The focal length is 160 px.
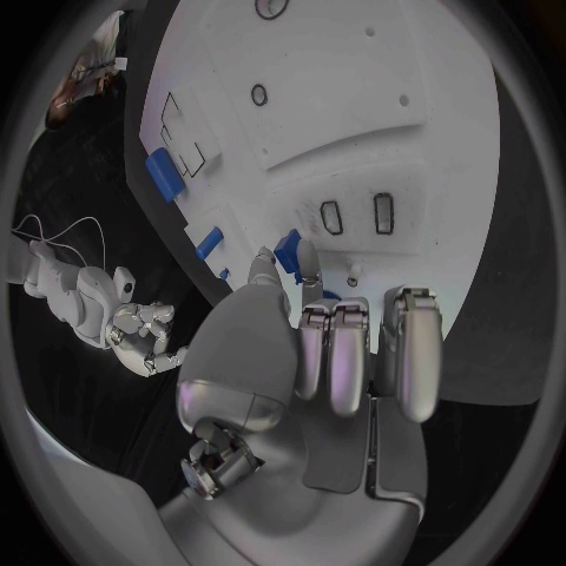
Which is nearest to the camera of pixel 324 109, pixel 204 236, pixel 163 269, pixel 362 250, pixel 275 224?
pixel 324 109

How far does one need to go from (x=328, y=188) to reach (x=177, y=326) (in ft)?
4.14

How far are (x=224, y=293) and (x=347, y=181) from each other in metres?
0.39

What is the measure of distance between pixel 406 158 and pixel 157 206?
0.47m

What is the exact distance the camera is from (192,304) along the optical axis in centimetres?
106.5

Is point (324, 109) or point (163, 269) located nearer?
point (324, 109)

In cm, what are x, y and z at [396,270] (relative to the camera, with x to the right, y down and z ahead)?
(9.1, -0.9, 11.2)

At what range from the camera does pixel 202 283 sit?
49.5cm

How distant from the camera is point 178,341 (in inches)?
40.79

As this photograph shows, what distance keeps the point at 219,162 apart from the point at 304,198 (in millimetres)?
95

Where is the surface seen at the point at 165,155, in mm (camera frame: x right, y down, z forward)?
(-159, -137, 150)

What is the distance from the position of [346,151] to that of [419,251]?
72 mm

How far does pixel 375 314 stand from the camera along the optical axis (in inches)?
6.19

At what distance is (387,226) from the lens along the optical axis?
89 millimetres

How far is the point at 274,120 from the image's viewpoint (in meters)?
0.08

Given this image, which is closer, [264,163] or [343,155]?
[343,155]

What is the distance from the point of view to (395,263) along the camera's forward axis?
10.9 centimetres

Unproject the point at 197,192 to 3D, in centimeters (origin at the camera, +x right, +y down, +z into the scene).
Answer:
(-11.9, -9.8, 18.3)

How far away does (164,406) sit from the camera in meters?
0.80

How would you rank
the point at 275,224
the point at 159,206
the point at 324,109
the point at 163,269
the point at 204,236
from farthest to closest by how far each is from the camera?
the point at 163,269
the point at 159,206
the point at 204,236
the point at 275,224
the point at 324,109

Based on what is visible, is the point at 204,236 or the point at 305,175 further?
the point at 204,236

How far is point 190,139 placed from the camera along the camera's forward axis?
0.10 meters

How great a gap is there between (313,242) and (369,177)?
0.216 feet
